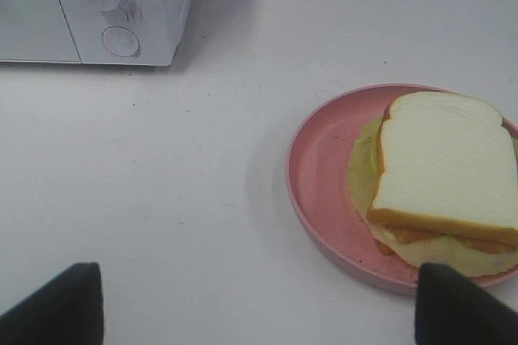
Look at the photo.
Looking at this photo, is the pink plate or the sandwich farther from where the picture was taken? The pink plate
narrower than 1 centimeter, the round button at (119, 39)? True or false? False
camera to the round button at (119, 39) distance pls About 50.5 centimeters
